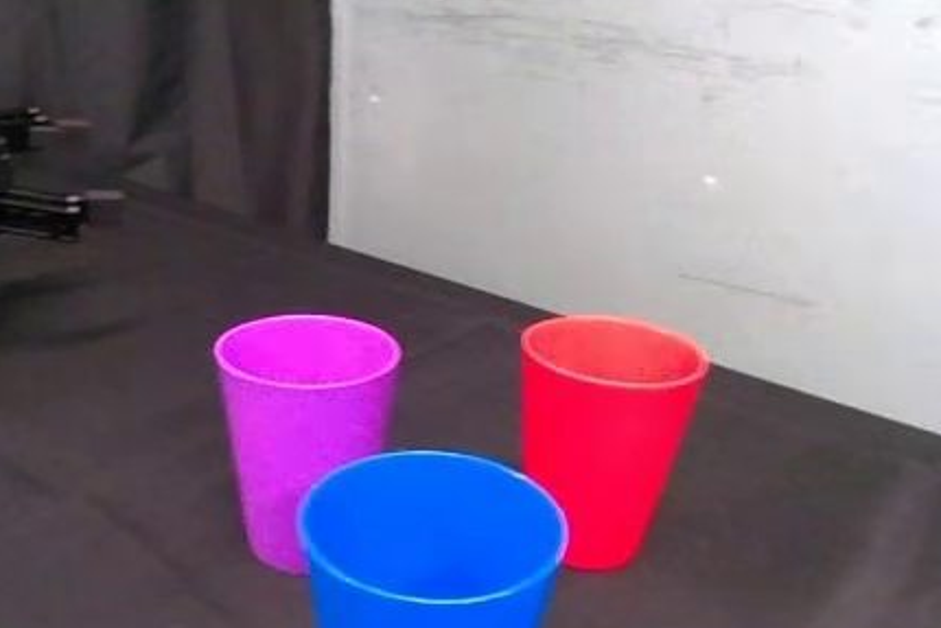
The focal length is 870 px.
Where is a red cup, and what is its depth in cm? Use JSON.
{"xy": [611, 386], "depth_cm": 28.0}
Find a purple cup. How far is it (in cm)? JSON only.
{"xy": [270, 386], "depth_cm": 27.3}
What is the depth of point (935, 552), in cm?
34.2
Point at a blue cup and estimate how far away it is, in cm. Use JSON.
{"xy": [436, 550], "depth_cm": 24.7}
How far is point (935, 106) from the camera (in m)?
0.625
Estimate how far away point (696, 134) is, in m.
0.747
